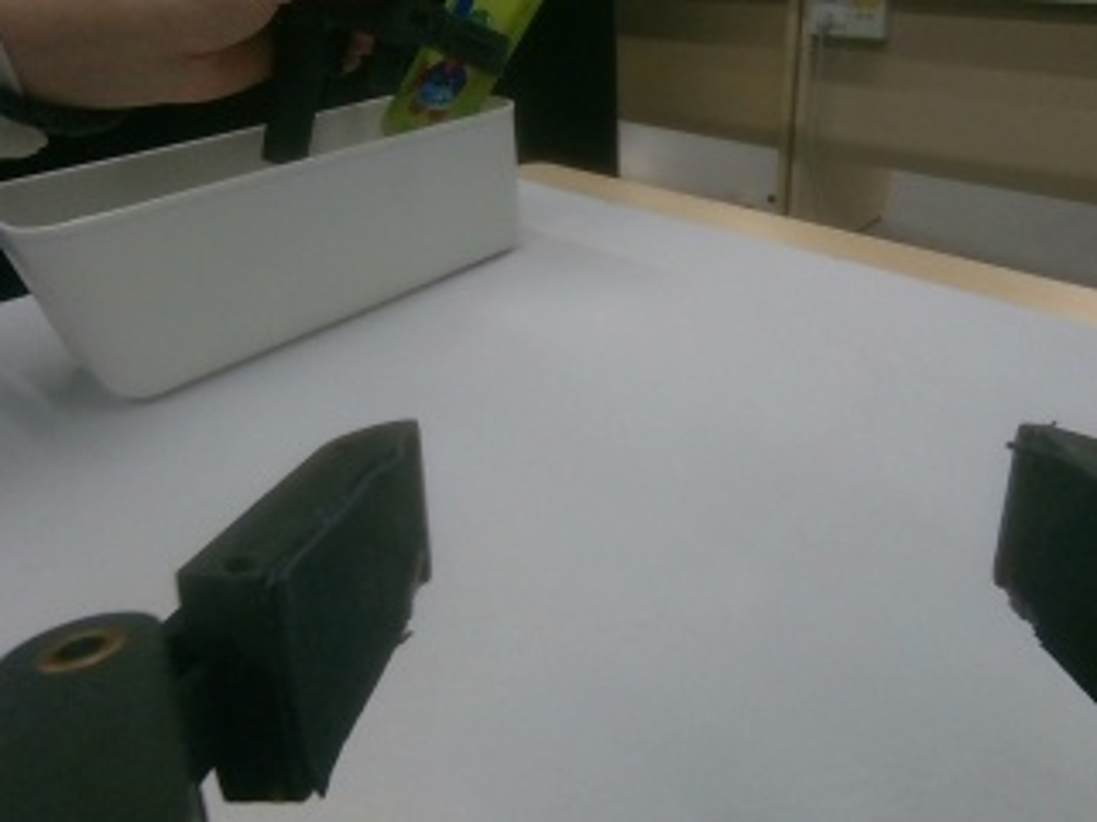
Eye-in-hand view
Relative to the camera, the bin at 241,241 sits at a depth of 15 in.
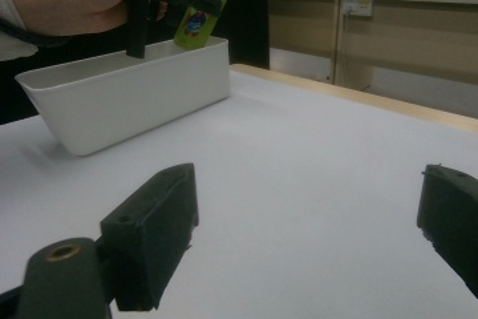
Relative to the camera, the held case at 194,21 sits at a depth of 17 in.
